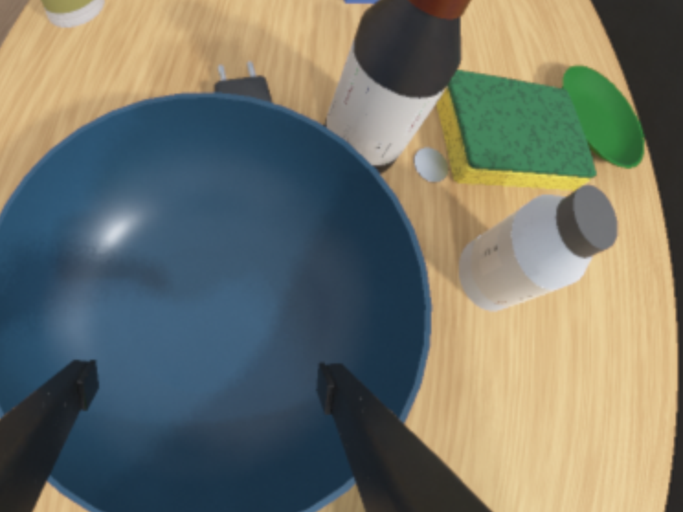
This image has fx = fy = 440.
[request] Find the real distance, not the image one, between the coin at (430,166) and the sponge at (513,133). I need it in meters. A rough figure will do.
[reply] 0.06
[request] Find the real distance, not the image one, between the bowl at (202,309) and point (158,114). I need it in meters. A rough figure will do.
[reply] 0.10
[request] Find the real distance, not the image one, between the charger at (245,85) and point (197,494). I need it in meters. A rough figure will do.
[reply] 0.22
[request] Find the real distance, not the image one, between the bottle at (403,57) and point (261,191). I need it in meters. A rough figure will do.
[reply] 0.10
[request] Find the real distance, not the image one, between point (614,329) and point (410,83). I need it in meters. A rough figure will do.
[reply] 0.24
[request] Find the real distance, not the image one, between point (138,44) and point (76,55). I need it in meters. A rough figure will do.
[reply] 0.05
